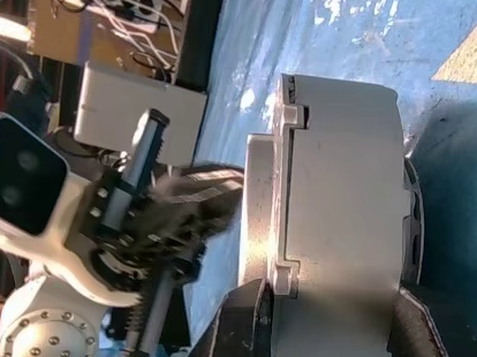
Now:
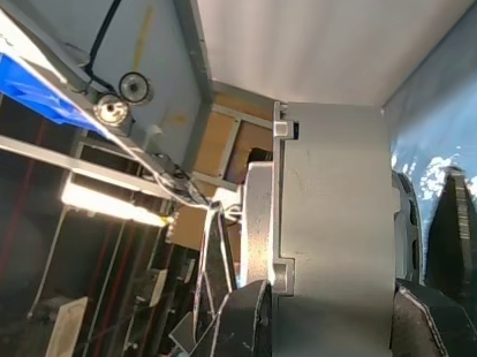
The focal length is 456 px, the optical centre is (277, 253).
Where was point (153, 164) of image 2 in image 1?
out of view
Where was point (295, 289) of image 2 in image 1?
moved
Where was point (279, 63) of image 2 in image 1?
out of view
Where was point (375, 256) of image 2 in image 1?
moved
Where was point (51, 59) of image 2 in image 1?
out of view
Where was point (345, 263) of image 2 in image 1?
moved
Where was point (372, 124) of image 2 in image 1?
moved
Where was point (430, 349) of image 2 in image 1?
on the gripper
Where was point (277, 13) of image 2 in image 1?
out of view
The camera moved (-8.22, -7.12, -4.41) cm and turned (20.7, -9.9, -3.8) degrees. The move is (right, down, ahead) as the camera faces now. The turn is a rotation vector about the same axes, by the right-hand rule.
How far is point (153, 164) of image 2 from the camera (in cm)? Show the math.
Same point in image 1: out of view, so can't triangulate
Depth ≈ 80.3 cm
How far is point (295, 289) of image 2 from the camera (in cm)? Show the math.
Same point in image 1: it moved, so can't triangulate
Depth ≈ 9.3 cm
